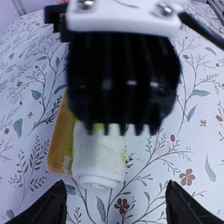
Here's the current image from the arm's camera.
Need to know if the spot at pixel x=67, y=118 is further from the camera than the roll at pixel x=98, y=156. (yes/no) yes
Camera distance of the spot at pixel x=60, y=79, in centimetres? roughly 24.7 cm
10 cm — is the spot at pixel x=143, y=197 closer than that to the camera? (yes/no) no
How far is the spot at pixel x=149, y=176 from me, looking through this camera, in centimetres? roughly 15.3 cm
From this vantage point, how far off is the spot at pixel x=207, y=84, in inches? roughly 7.8 in
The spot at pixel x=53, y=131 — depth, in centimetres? roughly 15.8 cm
